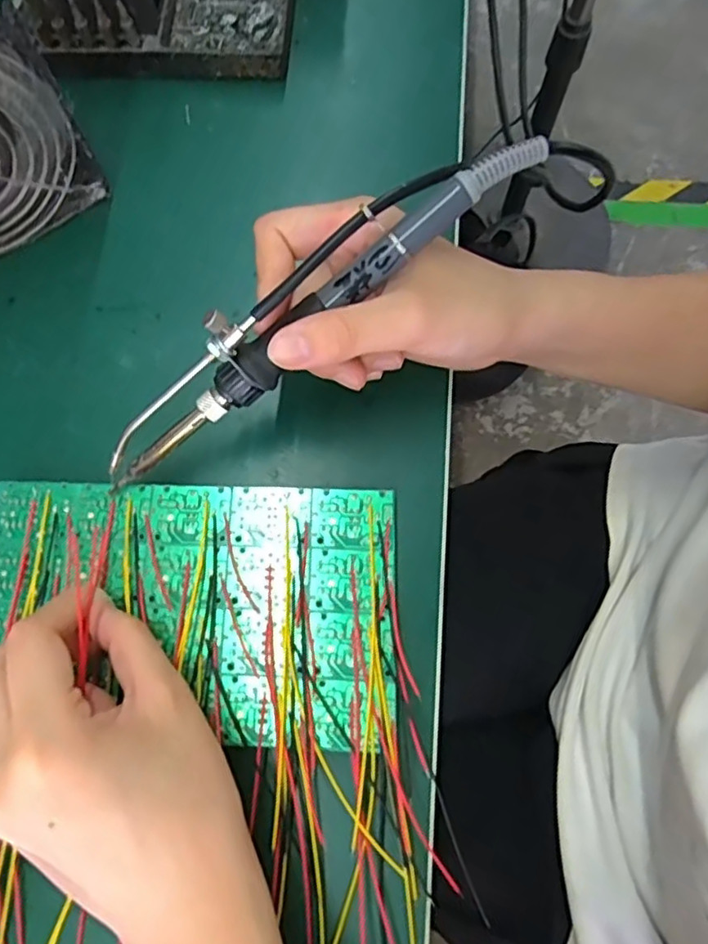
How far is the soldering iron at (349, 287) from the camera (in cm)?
23.4
